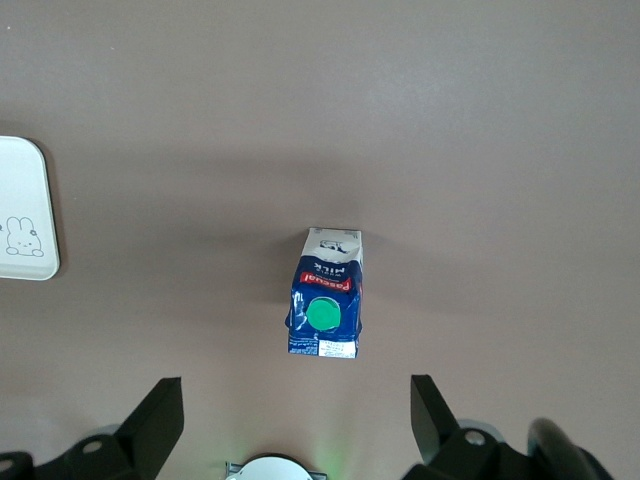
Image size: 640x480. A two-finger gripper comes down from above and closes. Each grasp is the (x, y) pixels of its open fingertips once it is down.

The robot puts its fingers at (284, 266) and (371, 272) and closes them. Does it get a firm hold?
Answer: No

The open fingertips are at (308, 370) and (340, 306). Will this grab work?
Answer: No

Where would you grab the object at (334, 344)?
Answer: [[282, 306], [367, 313]]

